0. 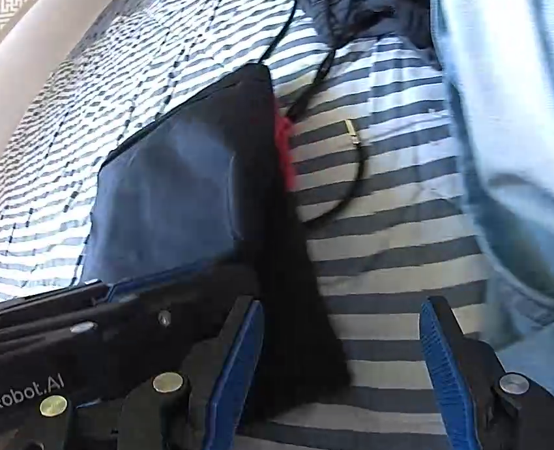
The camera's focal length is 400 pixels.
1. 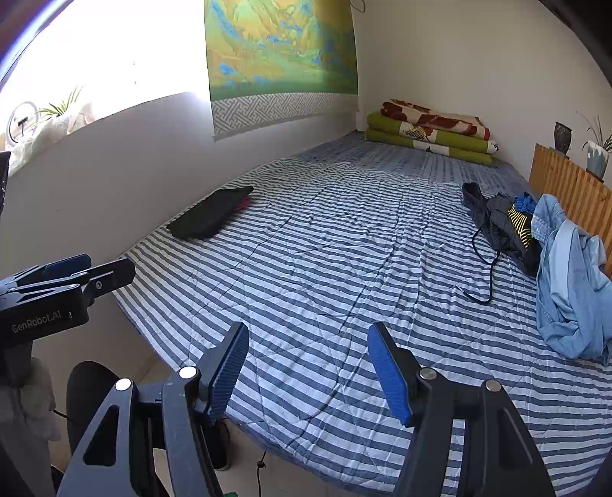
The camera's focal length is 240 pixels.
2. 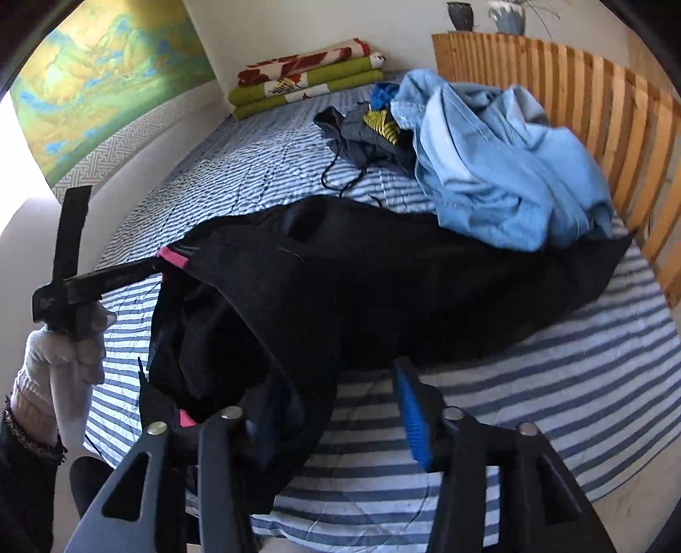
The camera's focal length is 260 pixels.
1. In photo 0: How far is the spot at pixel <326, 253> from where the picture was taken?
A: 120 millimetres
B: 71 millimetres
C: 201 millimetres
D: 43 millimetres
C: 201 millimetres
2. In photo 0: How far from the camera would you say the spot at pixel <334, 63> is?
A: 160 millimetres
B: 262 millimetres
B: 262 millimetres
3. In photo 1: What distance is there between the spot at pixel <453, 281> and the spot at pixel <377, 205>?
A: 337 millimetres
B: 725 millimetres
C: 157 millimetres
A: 337 millimetres
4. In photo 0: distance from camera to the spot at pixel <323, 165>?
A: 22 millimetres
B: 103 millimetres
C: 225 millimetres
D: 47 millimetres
C: 225 millimetres
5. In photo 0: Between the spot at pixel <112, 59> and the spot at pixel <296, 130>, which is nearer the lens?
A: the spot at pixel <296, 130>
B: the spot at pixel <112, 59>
A: the spot at pixel <296, 130>
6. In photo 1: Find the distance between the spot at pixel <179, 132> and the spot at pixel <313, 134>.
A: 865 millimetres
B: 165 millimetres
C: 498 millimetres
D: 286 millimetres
A: 865 millimetres
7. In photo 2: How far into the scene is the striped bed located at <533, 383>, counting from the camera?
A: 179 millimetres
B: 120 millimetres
A: 179 millimetres
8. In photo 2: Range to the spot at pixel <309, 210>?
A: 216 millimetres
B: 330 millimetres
B: 330 millimetres
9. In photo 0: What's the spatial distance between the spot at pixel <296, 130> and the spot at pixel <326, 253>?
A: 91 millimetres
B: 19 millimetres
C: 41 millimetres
A: 91 millimetres
